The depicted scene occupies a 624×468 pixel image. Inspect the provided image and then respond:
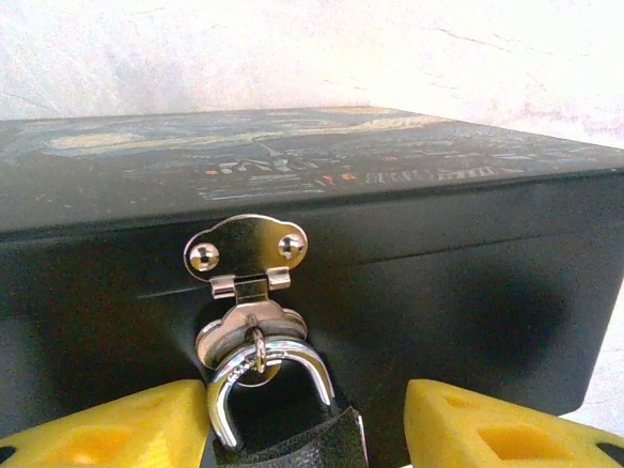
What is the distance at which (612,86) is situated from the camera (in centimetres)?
33.1

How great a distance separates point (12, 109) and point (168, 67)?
0.08 metres

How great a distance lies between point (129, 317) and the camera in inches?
3.12

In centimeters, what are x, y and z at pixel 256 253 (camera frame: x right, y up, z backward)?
(-1.0, -0.4, -7.9)

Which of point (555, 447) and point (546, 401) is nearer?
point (555, 447)

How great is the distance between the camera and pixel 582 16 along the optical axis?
0.30 meters

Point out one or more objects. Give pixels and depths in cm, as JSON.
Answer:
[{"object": "dark box", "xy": [467, 275], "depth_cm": 10.2}, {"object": "hasp", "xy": [245, 251], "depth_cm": 7.8}, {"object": "small black padlock", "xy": [285, 459], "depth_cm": 8.2}]

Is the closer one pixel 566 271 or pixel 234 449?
pixel 234 449

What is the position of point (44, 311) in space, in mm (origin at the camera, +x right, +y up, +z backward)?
(-46, -13, -70)

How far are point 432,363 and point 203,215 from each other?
71 millimetres

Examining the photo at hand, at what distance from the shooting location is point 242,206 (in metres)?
0.08

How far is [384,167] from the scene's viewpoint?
109 millimetres

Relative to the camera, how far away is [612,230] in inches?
4.58

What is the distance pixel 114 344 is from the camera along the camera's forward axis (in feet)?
0.26

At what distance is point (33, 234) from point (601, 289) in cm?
14.2

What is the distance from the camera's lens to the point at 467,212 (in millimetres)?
95

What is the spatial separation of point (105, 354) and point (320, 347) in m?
0.04

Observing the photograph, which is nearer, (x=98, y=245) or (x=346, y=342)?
(x=98, y=245)
